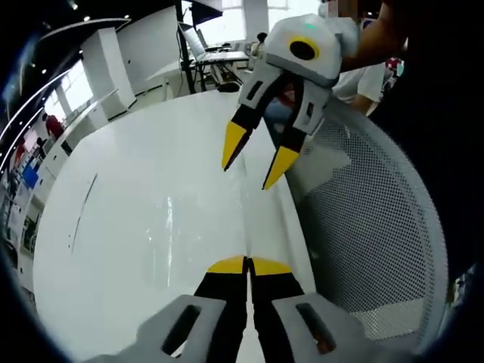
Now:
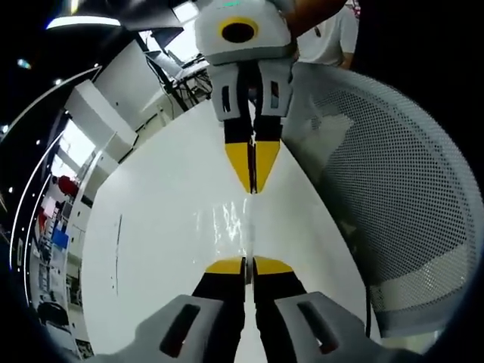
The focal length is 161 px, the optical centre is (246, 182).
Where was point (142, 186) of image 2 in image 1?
[126, 151]
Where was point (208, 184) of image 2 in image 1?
[193, 172]
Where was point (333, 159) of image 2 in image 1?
[320, 188]
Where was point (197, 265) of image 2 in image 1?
[161, 248]
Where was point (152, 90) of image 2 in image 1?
[167, 61]
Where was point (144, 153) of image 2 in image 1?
[138, 120]
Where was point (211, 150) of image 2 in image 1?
[206, 140]
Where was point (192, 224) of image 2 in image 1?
[167, 206]
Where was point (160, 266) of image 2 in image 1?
[123, 238]
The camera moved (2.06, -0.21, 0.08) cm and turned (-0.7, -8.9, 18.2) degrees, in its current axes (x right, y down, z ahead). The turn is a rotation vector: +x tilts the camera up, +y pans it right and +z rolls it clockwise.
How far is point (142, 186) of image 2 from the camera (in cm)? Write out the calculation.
Match in image 1: (126, 151)
Lens distortion: too large to triangulate
Estimated depth ≈ 47.8 cm
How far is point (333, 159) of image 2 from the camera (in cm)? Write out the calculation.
Match in image 1: (320, 188)
Lens distortion: too large to triangulate
Estimated depth ≈ 22.9 cm
